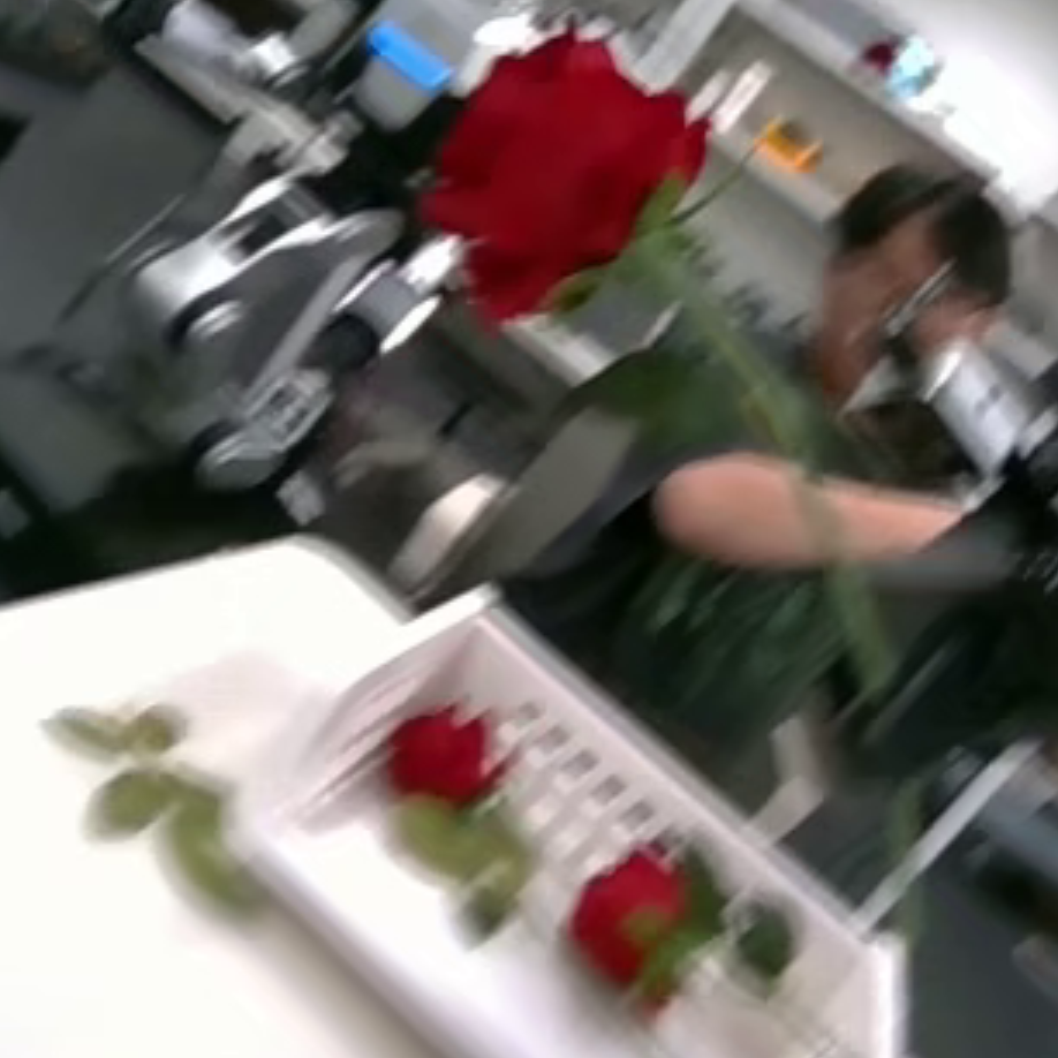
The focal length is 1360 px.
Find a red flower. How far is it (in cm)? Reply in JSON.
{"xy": [627, 914], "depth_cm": 79.6}
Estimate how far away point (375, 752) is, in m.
0.858
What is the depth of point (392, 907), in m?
0.761
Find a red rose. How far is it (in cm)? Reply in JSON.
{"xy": [437, 752], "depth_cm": 84.2}
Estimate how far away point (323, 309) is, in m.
2.294
